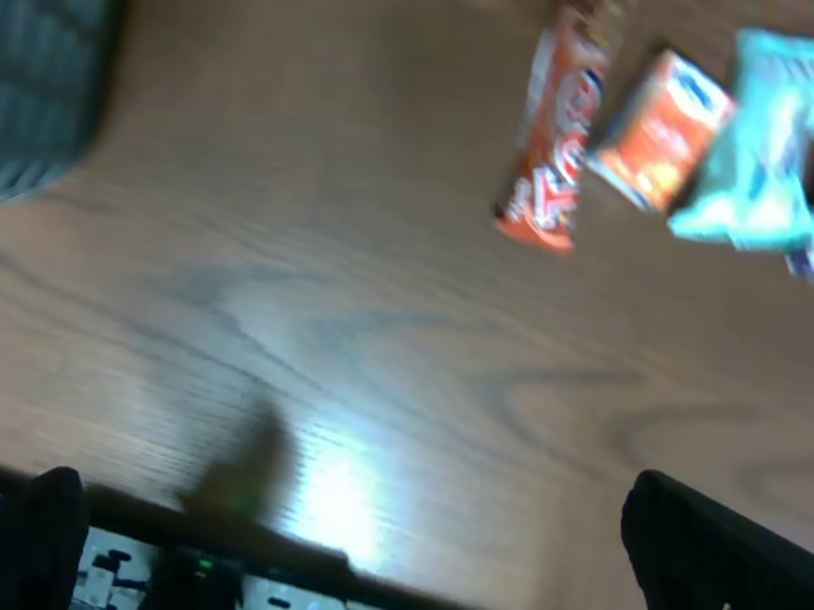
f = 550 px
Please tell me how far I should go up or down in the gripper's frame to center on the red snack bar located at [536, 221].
0.03 m down

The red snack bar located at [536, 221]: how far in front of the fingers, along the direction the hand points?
0.25 m

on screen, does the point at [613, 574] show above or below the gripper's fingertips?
below

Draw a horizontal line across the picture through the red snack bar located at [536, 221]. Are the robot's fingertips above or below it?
below

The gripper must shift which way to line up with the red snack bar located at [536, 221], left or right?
right

